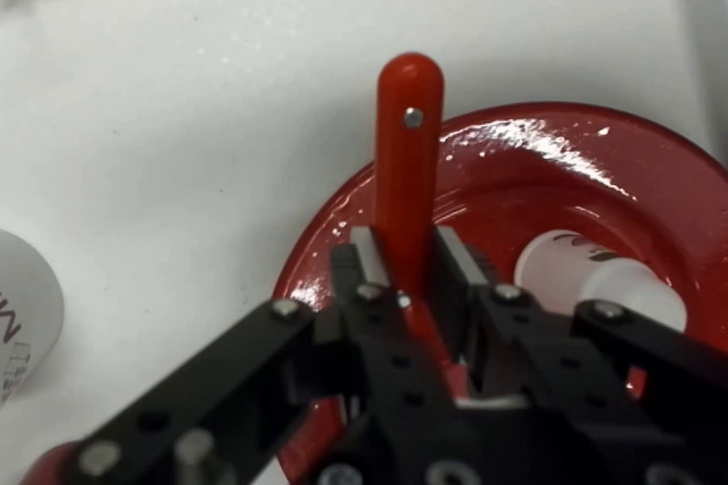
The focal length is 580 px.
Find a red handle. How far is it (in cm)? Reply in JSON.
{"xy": [407, 154], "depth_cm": 15.2}
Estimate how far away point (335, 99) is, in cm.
27.3
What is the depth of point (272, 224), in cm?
28.6
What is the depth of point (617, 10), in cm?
26.8
